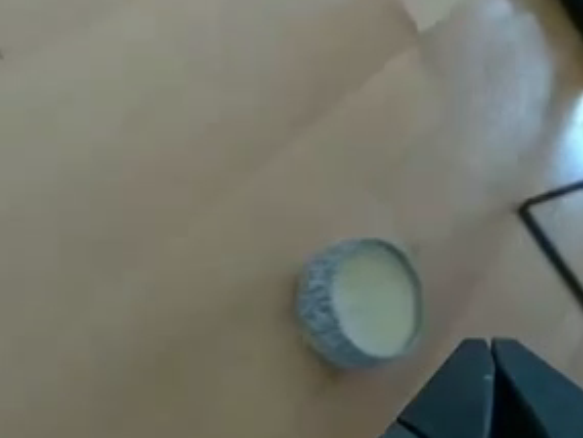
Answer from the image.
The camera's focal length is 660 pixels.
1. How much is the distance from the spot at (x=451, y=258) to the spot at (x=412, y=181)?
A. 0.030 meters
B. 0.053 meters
B. 0.053 meters
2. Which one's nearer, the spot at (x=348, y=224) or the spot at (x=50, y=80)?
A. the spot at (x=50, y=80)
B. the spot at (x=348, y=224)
A. the spot at (x=50, y=80)
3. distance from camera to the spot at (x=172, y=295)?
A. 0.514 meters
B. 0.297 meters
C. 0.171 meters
B. 0.297 meters
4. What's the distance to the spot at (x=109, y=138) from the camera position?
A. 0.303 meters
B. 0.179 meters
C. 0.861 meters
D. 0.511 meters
A. 0.303 meters
